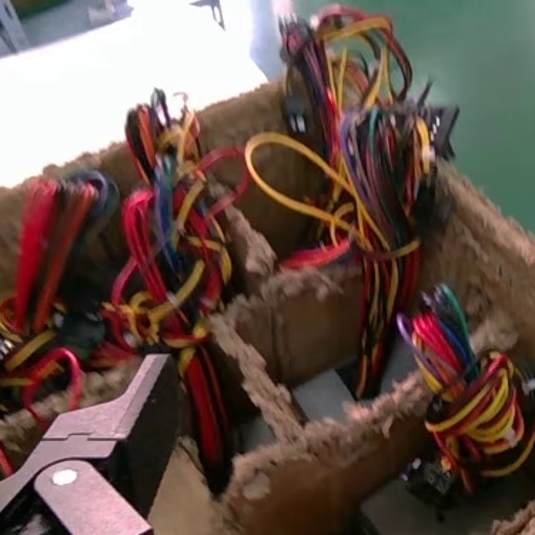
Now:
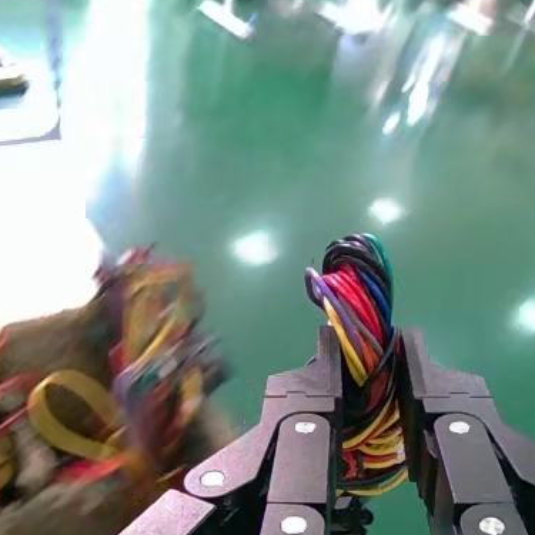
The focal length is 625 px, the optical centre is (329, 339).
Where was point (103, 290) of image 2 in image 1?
[296, 60]
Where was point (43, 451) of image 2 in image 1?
[262, 235]
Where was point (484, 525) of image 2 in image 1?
on the gripper
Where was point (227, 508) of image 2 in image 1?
on the gripper
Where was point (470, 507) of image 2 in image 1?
on the gripper
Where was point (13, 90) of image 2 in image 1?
out of view
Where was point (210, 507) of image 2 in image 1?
on the gripper
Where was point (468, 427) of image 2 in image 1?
on the gripper
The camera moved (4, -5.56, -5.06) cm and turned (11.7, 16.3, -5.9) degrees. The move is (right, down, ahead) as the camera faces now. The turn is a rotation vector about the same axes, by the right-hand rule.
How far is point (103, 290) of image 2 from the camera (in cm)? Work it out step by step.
Same point in image 1: (296, 60)
Lens distortion: small
With the camera's turn undone = (296, 60) rotated by (-11.7, -16.3, 5.9) degrees = (141, 182)
Shift in y = 182 - 290 = -108 px
Pixels from centre = 182 - 339 = -157 px
Depth = (focal length * move down - pixels from centre * move ahead) / shift = (625 * (-5.56) - (-157) * (-5.06)) / (-108) = (-3475 - 794.42) / (-108) = -4269.42 / (-108) = 39.5 cm
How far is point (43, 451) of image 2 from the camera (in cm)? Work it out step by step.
Same point in image 1: (262, 235)
Lens distortion: small
With the camera's turn undone = (262, 235) rotated by (-11.7, -16.3, 5.9) degrees = (79, 345)
Shift in y = 345 - 451 = -106 px
Pixels from centre = 345 - 339 = 6 px
Depth = (focal length * move down - pixels from centre * move ahead) / shift = (625 * (-5.56) - 6 * (-5.06)) / (-106) = (-3475 - (-30.36)) / (-106) = -3444.64 / (-106) = 32.5 cm
